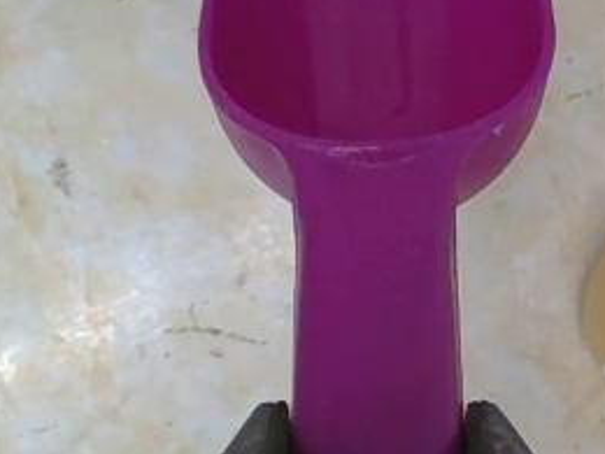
**Question:** Between the point at (x=426, y=173) and the point at (x=571, y=401), which is further from where the shot was taken?
Options: the point at (x=426, y=173) | the point at (x=571, y=401)
**Answer:** the point at (x=571, y=401)

**Question:** How much distance lies between the point at (x=426, y=173) and the point at (x=603, y=224), point to point?
Options: 0.34 metres | 0.21 metres
**Answer:** 0.21 metres

**Question:** how far away is the point at (x=603, y=224) from the camera in this shot
Options: 0.19 metres | 0.58 metres | 0.33 metres
**Answer:** 0.33 metres

**Question:** Could you estimate how far the point at (x=392, y=89) is from the camera?
Options: 0.18 metres | 0.09 metres | 0.05 metres
**Answer:** 0.18 metres

